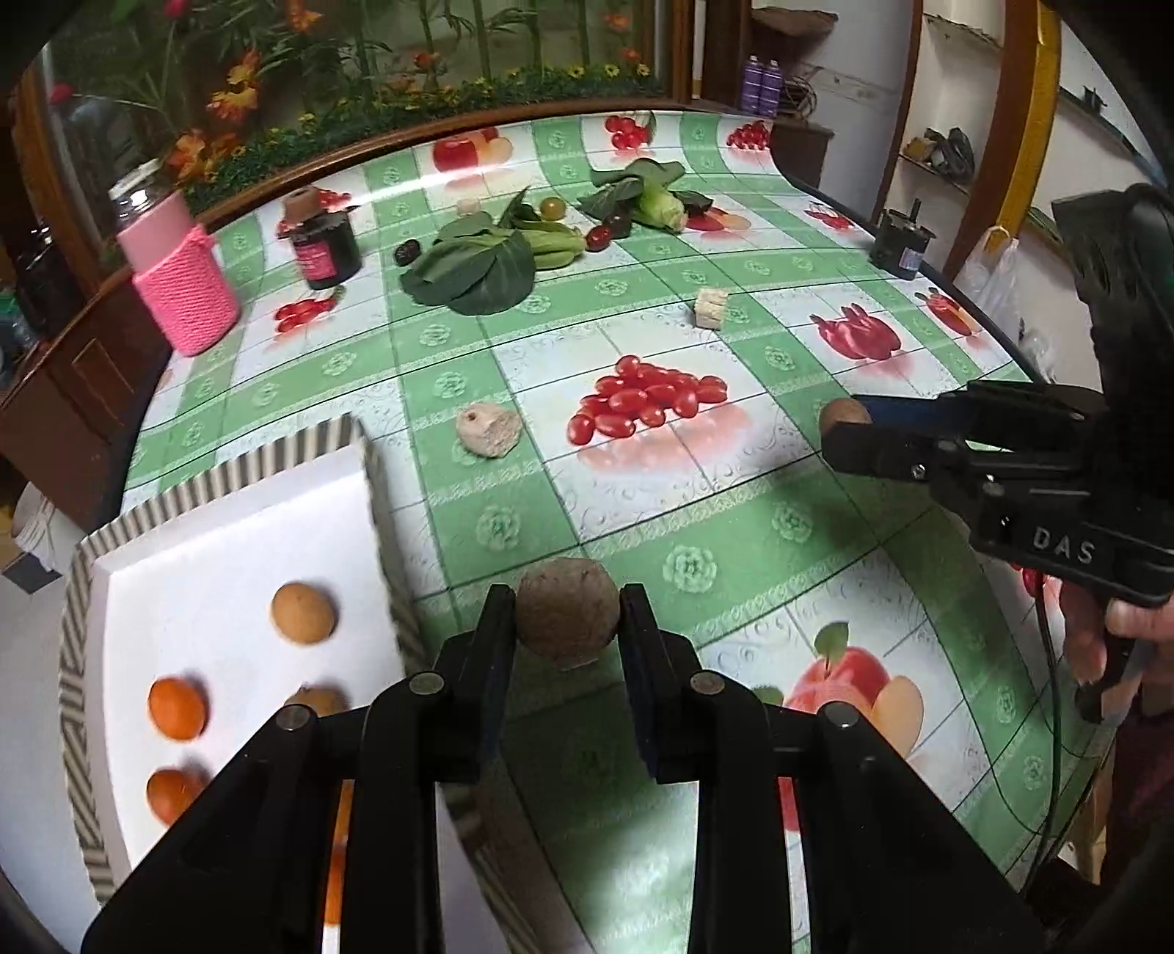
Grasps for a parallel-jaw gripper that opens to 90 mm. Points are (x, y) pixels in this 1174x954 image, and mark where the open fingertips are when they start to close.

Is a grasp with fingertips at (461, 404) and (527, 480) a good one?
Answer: Yes

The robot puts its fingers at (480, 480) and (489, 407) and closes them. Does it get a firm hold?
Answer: Yes

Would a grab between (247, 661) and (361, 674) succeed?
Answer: No

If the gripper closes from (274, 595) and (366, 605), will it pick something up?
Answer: Yes

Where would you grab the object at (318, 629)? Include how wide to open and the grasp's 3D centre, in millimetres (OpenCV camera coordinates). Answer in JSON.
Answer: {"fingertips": [[288, 669], [338, 577]], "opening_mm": 47, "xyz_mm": [-106, 60, 163]}

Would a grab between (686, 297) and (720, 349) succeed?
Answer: Yes

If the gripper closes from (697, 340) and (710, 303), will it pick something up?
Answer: Yes

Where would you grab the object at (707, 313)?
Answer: [[676, 310], [740, 334]]

